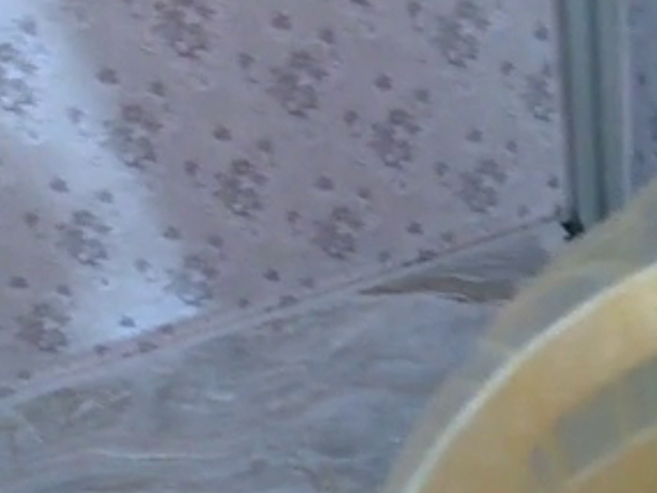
Input: distance camera the spot at pixel column 215, row 383
(in cm) Digits only.
Output: 63.8
Input: How far apart are the spot at pixel column 215, row 383 and the spot at pixel column 275, row 222 in real space, point to point? (in cm) Digits only.
Output: 12.5
Input: Please identify which of the spot at pixel column 473, row 245 and the spot at pixel column 42, row 54 is nearest the camera.
Output: spot at pixel column 42, row 54
